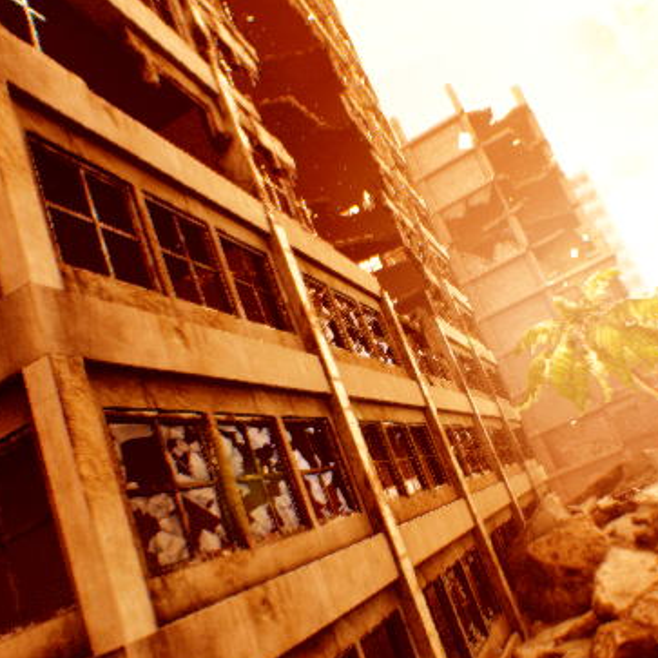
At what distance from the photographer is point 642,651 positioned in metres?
8.29

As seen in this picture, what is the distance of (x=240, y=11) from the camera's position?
28.5 meters

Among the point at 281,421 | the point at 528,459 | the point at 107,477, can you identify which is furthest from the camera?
the point at 528,459

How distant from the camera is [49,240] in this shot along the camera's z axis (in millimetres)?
5781

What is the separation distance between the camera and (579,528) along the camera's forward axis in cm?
1300

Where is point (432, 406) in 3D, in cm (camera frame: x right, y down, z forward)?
(259, 193, 1386)

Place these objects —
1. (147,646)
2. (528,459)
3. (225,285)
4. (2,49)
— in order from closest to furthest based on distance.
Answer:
1. (147,646)
2. (2,49)
3. (225,285)
4. (528,459)

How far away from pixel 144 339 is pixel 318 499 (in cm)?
1811

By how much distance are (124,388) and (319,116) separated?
2829 cm

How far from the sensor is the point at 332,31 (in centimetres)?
2939

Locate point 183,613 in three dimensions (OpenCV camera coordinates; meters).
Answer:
(-1.19, 2.42, 5.00)

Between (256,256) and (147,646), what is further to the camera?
(256,256)

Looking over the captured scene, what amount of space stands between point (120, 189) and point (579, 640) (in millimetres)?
10904

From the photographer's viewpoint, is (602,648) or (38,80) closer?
(38,80)

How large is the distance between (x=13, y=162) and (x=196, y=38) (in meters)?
7.39

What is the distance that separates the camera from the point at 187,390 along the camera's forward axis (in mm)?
6553

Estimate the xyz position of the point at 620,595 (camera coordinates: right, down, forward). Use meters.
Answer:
(5.44, 4.98, 9.74)

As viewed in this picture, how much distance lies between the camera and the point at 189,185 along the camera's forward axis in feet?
28.4

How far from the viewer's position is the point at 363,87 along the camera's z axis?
30.3 meters

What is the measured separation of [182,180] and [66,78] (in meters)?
1.72

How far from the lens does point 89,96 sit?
7566mm

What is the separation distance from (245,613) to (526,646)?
7311 mm

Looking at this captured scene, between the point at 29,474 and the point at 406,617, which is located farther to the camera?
the point at 29,474
